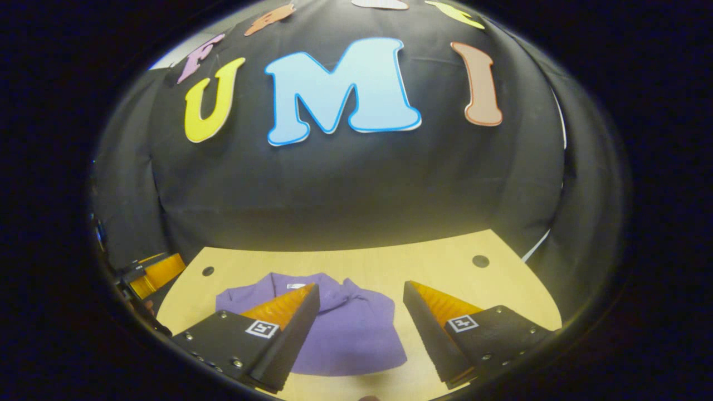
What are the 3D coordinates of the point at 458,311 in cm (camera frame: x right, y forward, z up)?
(6.2, 7.9, -7.4)

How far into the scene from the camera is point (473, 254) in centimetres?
42.5

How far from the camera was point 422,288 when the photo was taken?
124 millimetres

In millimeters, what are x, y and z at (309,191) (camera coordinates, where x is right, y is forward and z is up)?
(-116, 425, 39)

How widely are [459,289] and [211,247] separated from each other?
858mm

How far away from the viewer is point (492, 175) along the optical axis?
0.402 meters

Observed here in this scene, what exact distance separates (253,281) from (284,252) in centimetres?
15.6

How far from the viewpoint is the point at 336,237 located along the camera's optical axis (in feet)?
1.625

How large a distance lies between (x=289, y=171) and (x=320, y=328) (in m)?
0.400

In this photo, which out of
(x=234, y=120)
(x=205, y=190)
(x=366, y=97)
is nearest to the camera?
(x=366, y=97)

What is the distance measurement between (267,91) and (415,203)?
1.661 feet

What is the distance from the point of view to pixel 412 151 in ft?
1.221

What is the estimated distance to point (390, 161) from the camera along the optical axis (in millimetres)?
385

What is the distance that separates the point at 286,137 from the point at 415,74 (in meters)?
0.342

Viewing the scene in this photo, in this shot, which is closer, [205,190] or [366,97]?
[366,97]

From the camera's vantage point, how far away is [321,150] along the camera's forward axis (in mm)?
376

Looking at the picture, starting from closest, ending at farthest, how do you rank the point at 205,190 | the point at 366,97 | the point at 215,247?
the point at 366,97, the point at 205,190, the point at 215,247

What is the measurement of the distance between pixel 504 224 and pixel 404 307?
466 millimetres

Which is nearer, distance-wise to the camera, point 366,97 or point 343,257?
point 366,97

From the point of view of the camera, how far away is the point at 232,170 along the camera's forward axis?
409 mm

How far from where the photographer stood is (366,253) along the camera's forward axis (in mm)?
498

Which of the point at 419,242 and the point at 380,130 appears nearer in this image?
the point at 380,130

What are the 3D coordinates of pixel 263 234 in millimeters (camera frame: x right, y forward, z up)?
(-290, 494, -102)
